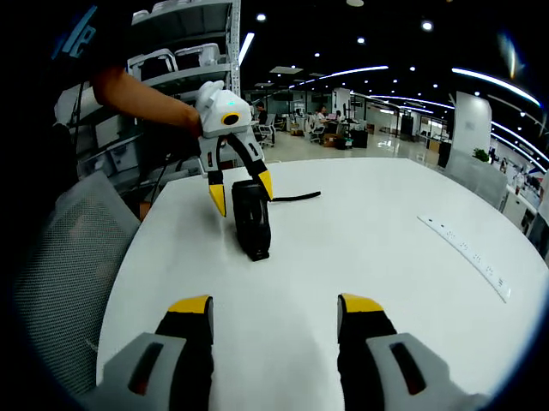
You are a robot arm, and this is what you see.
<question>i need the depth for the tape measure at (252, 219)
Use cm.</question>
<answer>Approximately 23.2 cm</answer>
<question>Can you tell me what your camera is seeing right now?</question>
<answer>A person is holding a white gripper with yellow-tipped fingers around a black object on a white table, with shelves to the left and a large open office behind.</answer>
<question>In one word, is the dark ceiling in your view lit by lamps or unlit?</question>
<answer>Lit</answer>
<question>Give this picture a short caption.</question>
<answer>Handheld gripper over a black object</answer>
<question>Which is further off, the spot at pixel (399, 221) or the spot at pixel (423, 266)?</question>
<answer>The spot at pixel (399, 221)</answer>
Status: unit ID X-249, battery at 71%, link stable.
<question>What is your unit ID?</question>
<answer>X-249</answer>
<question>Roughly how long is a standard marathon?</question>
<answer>A standard marathon is about 42.2 kilometres long.</answer>
